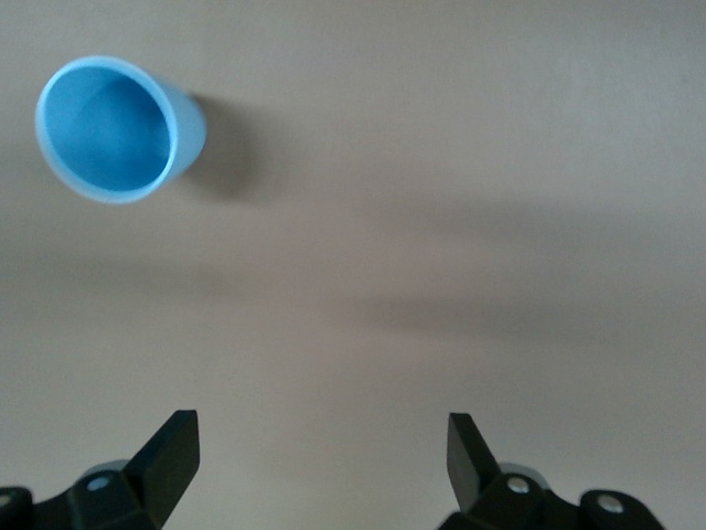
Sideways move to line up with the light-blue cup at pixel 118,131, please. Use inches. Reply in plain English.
To line the gripper up with the light-blue cup at pixel 118,131, it needs to move 6.4 inches to the left.
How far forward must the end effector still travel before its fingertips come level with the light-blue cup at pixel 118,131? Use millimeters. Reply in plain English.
Moving straight along its axis, the tool tip reaches the level of the light-blue cup at pixel 118,131 after 166 millimeters.
